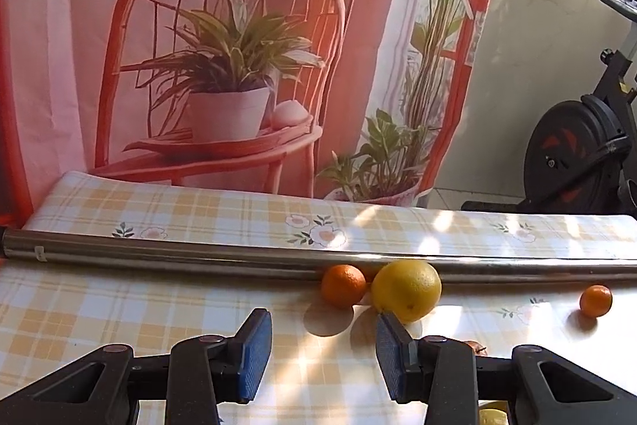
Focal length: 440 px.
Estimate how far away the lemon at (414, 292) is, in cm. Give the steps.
Physical size ≈ 5.5 cm
Endpoints: (376, 275), (436, 302)
Size in pixels = √((436 - 376)² + (302 - 275)²) = 66 px
Distance = focal length · physical size / size in pixels = 440 · 5.5 / 66 = 36.7 cm
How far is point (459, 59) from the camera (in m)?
0.979
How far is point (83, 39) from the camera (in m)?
0.436
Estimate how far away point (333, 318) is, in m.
0.360
